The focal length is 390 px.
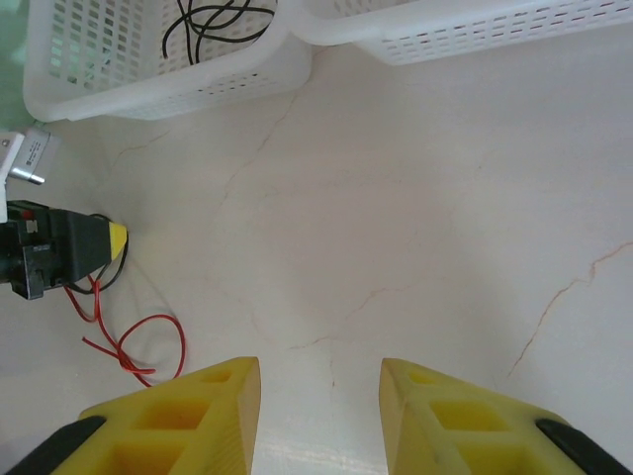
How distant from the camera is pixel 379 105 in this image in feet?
0.996

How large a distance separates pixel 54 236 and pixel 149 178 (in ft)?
0.398

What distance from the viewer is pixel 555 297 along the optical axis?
0.788 feet

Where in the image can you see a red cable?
(126, 349)

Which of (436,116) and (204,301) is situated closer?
(436,116)

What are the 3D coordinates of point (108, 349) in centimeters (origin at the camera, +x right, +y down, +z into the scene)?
(-21.4, 11.6, 40.0)

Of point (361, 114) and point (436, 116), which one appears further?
point (361, 114)

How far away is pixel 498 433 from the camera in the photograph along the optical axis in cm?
6.0

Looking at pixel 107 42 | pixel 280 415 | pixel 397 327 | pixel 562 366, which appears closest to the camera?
pixel 562 366

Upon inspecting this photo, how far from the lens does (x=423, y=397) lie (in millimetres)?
72

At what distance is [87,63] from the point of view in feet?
1.186

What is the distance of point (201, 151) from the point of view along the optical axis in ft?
1.234

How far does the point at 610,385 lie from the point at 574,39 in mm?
217

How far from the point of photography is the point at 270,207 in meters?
0.336

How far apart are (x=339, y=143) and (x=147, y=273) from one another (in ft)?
0.754

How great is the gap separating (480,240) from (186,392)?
0.770ft

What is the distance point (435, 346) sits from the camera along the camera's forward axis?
10.49 inches

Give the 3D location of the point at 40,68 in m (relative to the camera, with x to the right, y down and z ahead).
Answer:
(-0.237, -0.145, 0.332)
